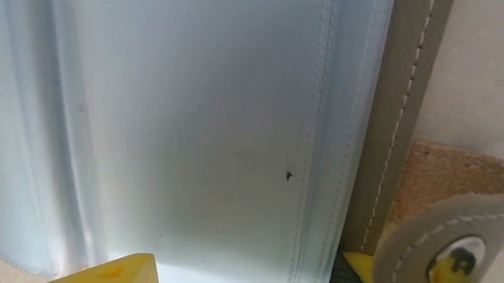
what sideways move puts the gripper in line with the card holder @ (174, 113)?
left: 0.016 metres
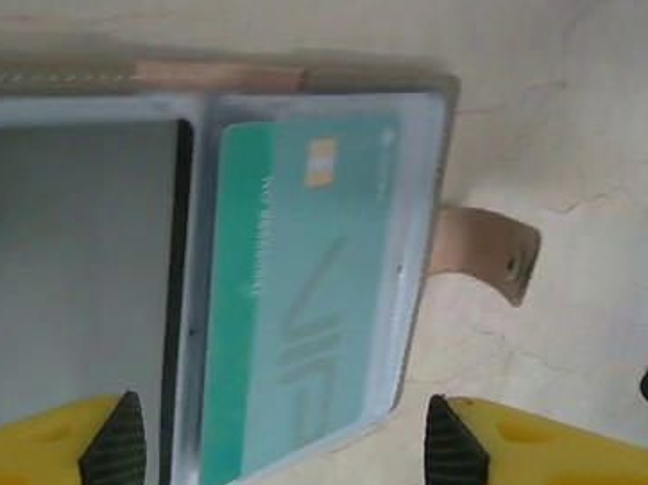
what sideways move puts the gripper in line with the teal credit card @ (303, 210)?
right: 0.005 metres
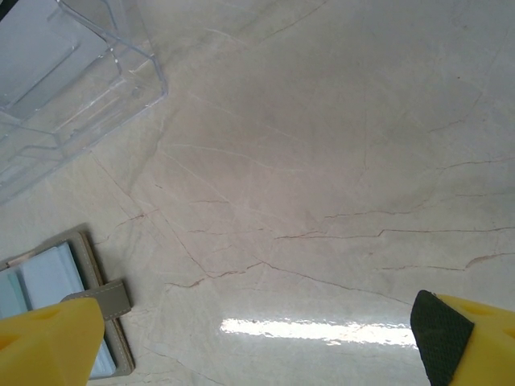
what sideways move puts the gripper in line with the card holder @ (111, 297)?
left: 0.092 metres
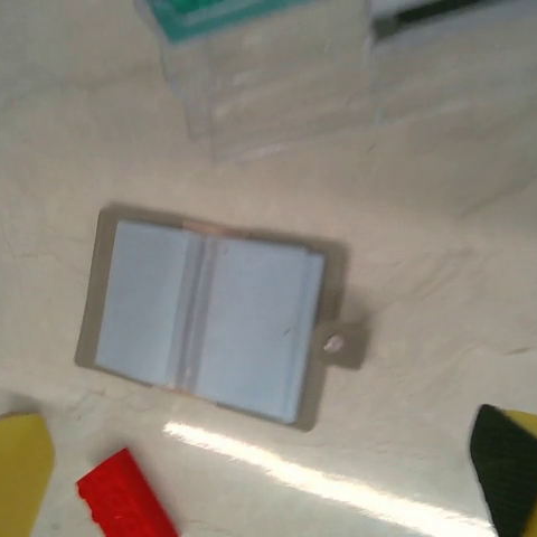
what sideways move puts the gripper in line with the red block @ (125, 508)?
left: 0.079 metres
